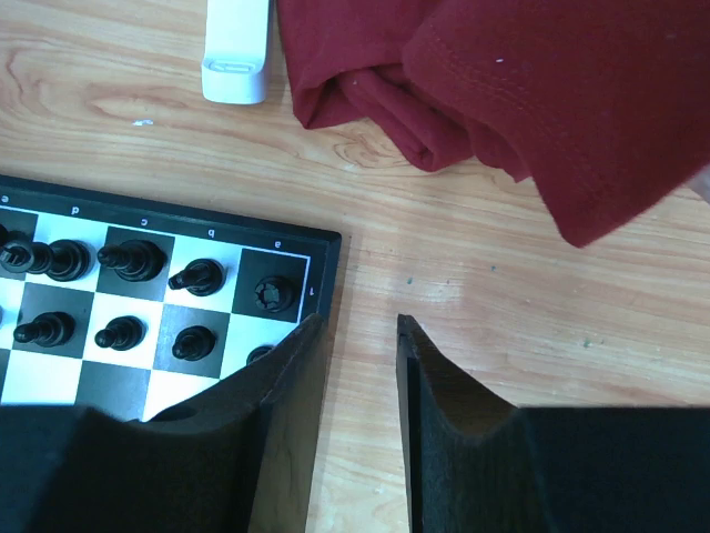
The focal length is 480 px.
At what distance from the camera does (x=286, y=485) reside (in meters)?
0.089

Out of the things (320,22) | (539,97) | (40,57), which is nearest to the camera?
(539,97)

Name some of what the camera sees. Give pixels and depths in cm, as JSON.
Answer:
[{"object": "red shirt", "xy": [601, 100], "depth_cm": 11.1}]

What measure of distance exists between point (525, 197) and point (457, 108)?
11.6 cm

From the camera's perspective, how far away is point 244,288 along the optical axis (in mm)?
231

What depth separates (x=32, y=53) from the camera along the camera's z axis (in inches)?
9.71

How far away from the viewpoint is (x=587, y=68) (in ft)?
0.358

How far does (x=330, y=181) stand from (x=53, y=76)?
0.149 metres

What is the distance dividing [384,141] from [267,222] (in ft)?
0.248

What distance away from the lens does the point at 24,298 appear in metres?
0.226

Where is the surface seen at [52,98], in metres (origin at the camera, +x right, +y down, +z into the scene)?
(-0.152, -0.085, 0.246)

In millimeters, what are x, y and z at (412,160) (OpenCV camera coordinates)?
(30, -55, 245)

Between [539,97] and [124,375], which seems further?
[124,375]

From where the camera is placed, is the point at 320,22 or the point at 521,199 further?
the point at 521,199

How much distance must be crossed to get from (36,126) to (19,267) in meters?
0.086

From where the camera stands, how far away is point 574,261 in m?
0.255

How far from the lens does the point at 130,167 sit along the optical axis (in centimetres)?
24.7

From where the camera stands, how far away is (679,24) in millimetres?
85
